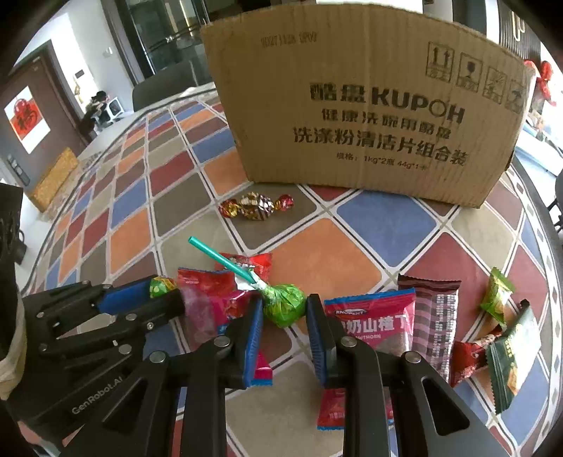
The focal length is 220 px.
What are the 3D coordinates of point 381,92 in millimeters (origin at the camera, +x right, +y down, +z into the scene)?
(57, -88, 96)

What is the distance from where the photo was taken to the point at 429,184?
143mm

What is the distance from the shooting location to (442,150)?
11.2 cm

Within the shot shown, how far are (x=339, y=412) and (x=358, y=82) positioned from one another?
18.6cm

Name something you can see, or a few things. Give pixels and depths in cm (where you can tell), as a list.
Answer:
- brown cardboard box [369, 105]: 10.6 cm
- pink hawthorn packet [369, 327]: 10.5 cm
- small green packet [496, 295]
- brown bar [435, 316]: 10.2 cm
- dark green packet [514, 355]

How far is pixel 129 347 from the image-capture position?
7.2cm

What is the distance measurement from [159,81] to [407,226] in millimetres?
1027

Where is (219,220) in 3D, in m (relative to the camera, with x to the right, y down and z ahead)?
(-0.058, -0.019, 0.187)

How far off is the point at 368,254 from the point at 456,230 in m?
0.088

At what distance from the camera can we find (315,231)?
0.539ft

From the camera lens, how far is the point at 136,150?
34.2cm

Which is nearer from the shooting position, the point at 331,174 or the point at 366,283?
the point at 366,283

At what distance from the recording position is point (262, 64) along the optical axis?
97 mm

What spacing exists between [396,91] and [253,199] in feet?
0.422

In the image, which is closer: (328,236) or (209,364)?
(209,364)

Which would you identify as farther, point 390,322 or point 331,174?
point 331,174

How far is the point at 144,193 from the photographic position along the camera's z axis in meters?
0.240

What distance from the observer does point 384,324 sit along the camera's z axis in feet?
0.335
